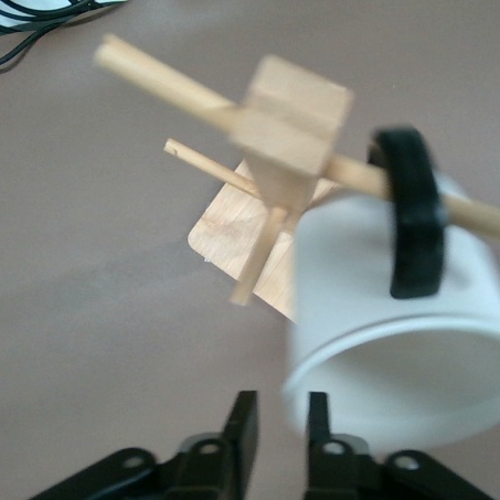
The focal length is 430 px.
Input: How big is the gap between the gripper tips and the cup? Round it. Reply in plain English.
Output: The Euclidean distance from the gripper fingertips to the cup is 8 cm.
